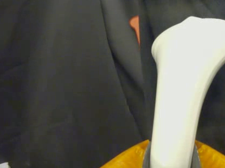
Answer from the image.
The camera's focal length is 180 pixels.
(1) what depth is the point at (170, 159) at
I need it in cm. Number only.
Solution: 10.4
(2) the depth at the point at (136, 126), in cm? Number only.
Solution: 104.5
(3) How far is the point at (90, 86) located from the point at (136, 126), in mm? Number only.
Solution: 406
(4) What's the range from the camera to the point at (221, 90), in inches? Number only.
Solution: 7.2
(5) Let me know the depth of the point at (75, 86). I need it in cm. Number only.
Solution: 87.9
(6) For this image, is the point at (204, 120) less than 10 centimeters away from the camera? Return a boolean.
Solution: false
